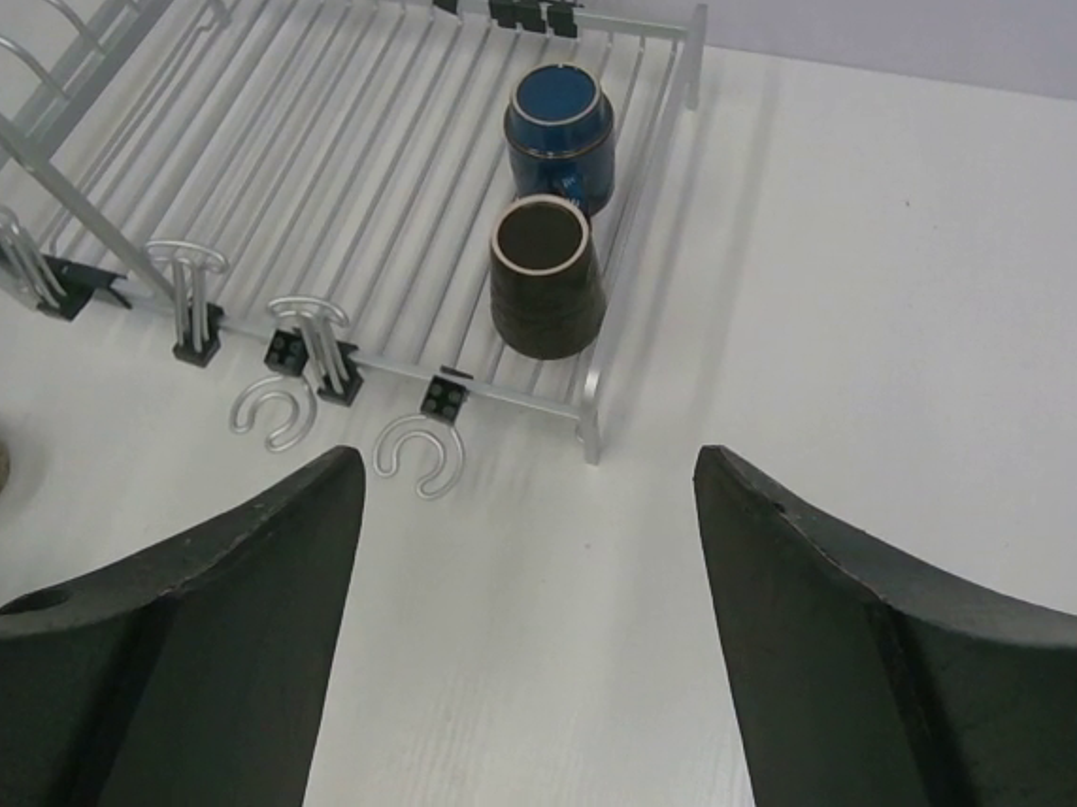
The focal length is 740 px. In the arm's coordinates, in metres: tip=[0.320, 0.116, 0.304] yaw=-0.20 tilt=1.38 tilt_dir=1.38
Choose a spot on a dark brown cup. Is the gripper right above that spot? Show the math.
Dark brown cup: at (549, 298)
Going straight down, the gripper lands at: (565, 654)
Error right in the picture ≈ -0.002 m
Error up in the picture ≈ 0.158 m
Picture right, in the arm's axes = (cos(yaw), sin(yaw)) = (cos(-0.20), sin(-0.20)) = (0.980, -0.199)
Picture up, in the arm's axes = (-sin(yaw), cos(yaw)) = (0.199, 0.980)
Move = error right × picture right + error up × picture up = -0.002 × (0.980, -0.199) + 0.158 × (0.199, 0.980) = (0.029, 0.155) m
Target = tip + move = (0.320, 0.116) + (0.029, 0.155) = (0.349, 0.271) m
Distance to move = √(0.029² + 0.155²) = 0.158 m
Lined up (within 0.02 m)? 0.158 ≥ 0.02, so no
